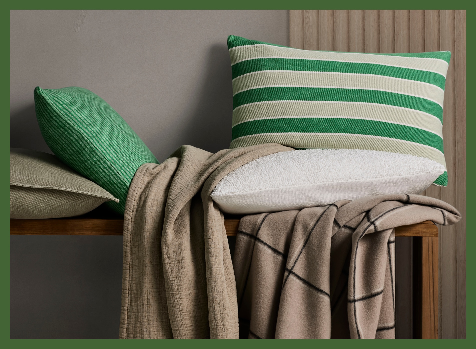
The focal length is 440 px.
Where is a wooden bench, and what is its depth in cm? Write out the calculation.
Location: (415, 230)
Edges: (10, 221), (435, 278)
Apparent span = √((435 − 10)² + (278 − 221)²) = 429 px
Real span ≈ 88.1 cm
Depth = focal length × real span / apparent span = 440 × 88.1 / 429 = 90.4 cm
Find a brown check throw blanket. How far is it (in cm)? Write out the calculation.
Location: (324, 266)
Edges: (239, 304), (456, 211)
Apparent span = √((456 − 239)² + (304 − 211)²) = 236 px
Real span ≈ 46.2 cm
Depth = focal length × real span / apparent span = 440 × 46.2 / 236 = 86.1 cm
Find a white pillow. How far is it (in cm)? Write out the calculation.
Location: (321, 179)
Edges: (210, 195), (442, 166)
Apparent span = √((442 − 210)² + (195 − 166)²) = 234 px
Real span ≈ 49.6 cm
Depth = focal length × real span / apparent span = 440 × 49.6 / 234 = 93.3 cm
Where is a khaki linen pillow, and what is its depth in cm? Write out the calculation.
Location: (49, 187)
Edges: (10, 176), (117, 201)
Apparent span = √((117 − 10)² + (201 − 176)²) = 110 px
Real span ≈ 23.2 cm
Depth = focal length × real span / apparent span = 440 × 23.2 / 110 = 92.8 cm
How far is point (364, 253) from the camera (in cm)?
85.0
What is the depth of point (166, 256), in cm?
86.8
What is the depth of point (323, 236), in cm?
84.9
